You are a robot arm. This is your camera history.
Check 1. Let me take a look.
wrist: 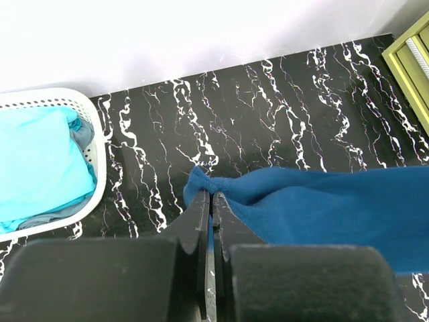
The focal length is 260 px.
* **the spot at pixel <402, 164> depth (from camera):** 58.5 centimeters
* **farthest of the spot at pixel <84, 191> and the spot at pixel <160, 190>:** the spot at pixel <160, 190>
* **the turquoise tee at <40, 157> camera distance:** 43.2 centimeters
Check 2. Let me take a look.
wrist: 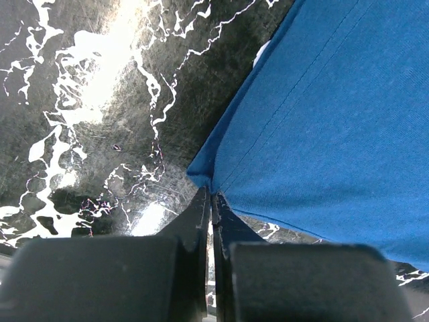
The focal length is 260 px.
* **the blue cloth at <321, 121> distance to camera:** 14.0 centimeters
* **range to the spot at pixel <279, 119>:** 13.8 centimeters
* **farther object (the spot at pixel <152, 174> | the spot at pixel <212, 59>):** the spot at pixel <152, 174>
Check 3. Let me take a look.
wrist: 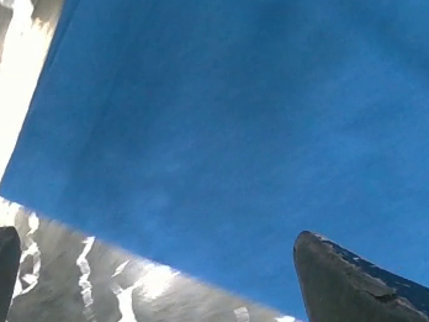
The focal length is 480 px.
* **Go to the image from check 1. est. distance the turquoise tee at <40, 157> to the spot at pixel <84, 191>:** 9.2 centimeters
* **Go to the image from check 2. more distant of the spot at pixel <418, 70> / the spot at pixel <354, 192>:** the spot at pixel <354, 192>
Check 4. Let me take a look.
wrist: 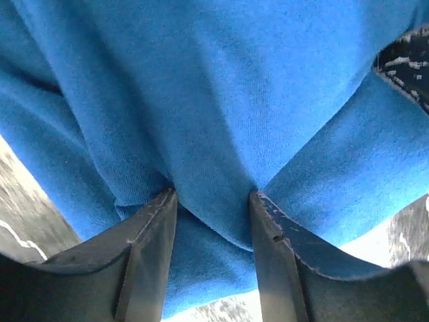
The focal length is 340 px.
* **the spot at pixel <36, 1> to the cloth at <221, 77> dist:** 6.5 centimeters
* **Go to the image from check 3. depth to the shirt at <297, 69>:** 19.8 centimeters
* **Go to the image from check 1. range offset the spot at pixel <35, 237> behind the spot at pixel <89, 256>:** 43.1 centimeters
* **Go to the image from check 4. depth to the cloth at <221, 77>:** 12.5 centimeters
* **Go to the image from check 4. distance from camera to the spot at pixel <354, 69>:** 14.0 centimeters
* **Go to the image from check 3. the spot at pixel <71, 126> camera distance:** 19.3 centimeters
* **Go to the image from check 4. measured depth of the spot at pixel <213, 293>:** 15.9 centimeters
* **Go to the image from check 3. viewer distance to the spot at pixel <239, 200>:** 21.1 centimeters
